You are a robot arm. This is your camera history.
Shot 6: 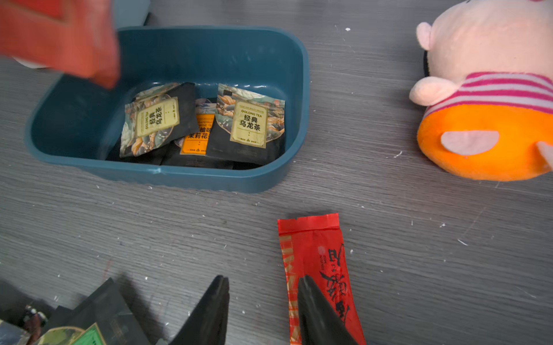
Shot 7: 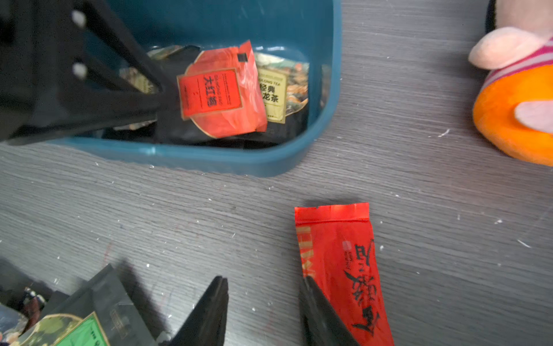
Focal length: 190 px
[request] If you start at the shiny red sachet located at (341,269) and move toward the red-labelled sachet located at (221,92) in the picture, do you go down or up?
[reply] Up.
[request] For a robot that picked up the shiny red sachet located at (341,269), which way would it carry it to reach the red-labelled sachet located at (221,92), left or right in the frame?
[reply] Left.
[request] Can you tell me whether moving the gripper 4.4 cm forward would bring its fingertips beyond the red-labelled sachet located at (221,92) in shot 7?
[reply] No.
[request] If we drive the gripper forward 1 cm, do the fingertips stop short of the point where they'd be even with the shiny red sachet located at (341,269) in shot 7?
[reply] Yes.
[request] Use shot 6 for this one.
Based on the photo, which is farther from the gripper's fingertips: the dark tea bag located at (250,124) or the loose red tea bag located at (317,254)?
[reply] The dark tea bag.
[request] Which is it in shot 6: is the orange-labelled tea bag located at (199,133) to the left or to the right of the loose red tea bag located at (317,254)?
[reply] Left.
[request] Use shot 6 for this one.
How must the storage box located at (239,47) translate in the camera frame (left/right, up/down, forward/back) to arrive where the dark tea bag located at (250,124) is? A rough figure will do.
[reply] Right 1 cm / down 8 cm / back 2 cm.
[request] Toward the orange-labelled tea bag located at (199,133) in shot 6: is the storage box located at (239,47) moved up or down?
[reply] Down.
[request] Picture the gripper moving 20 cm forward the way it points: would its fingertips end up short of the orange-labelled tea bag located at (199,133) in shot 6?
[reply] No.
